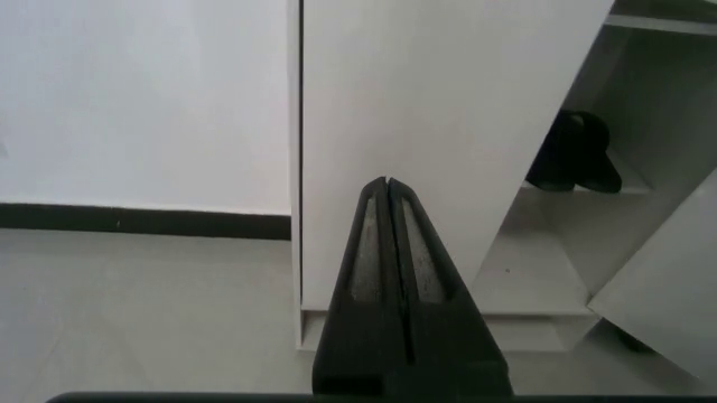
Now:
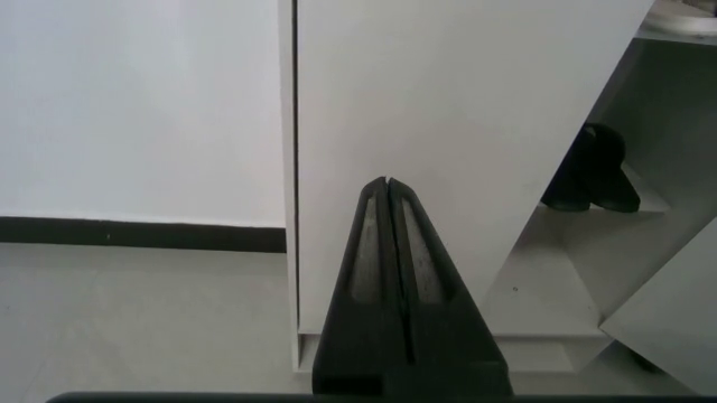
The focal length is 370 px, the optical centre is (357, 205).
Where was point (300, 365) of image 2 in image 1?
[303, 343]
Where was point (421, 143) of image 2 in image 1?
[415, 123]
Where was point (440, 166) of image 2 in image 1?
[433, 144]
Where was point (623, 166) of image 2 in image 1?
[608, 150]
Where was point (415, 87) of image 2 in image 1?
[408, 70]
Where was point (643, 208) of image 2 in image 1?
[624, 190]
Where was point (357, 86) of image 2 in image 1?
[357, 69]
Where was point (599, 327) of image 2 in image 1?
[587, 305]
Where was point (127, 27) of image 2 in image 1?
[139, 20]
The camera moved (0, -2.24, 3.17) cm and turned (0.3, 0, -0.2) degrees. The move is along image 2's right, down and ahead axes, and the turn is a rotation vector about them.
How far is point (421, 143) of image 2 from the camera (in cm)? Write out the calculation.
In image 1: (415, 123)
Lens distortion: small
Corrected for the turn = (415, 123) rotated by (-0.3, 0, 0.2) degrees = (415, 125)
Parallax in y = 125 - 143 = -18 px
Pixels from centre = 125 - 205 = -80 px
Depth = (focal length × move down - pixels from centre × move ahead) / parallax = (370 × (-2.24) - (-80) × 3.17) / (-18) = (-828.8 - (-253.6)) / (-18) = -575.2 / (-18) = 32.0 cm
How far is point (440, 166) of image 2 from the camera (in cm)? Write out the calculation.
In image 1: (433, 144)
Lens distortion: small
Corrected for the turn = (433, 144) rotated by (-0.3, 0, 0.2) degrees = (433, 146)
Parallax in y = 146 - 166 = -20 px
Pixels from centre = 146 - 205 = -59 px
Depth = (focal length × move down - pixels from centre × move ahead) / parallax = (370 × (-2.24) - (-59) × 3.17) / (-20) = (-828.8 - (-187.03)) / (-20) = -641.77 / (-20) = 32.1 cm
